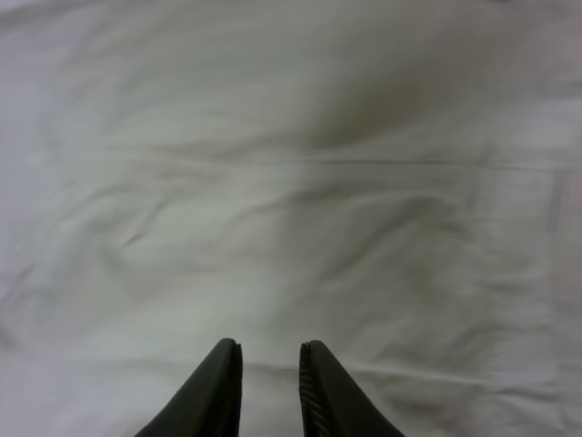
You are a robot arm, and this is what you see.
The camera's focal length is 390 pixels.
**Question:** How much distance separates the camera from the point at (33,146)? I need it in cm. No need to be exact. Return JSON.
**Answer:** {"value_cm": 23}

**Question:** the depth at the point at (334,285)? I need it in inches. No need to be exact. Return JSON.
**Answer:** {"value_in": 9}

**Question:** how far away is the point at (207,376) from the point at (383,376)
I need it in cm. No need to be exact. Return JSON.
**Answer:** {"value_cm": 18}

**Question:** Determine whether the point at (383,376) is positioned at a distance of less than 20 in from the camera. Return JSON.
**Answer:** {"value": true}

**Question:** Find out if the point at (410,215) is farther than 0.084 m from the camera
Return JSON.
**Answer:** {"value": true}

